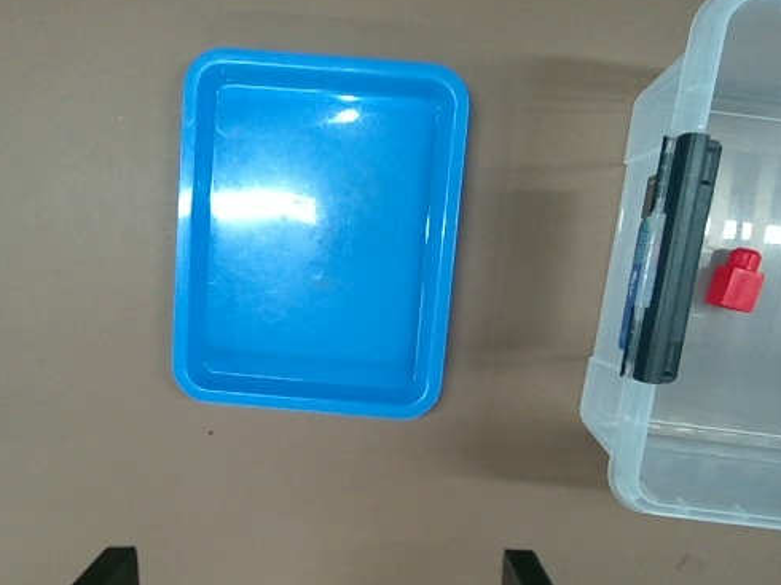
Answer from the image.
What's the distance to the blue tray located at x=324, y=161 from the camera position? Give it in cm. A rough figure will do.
60 cm

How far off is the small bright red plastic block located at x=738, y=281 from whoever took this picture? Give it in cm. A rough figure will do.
57 cm

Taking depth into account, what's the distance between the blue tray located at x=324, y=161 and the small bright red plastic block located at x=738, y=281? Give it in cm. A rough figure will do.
41 cm

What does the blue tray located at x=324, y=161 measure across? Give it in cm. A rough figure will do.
26 cm

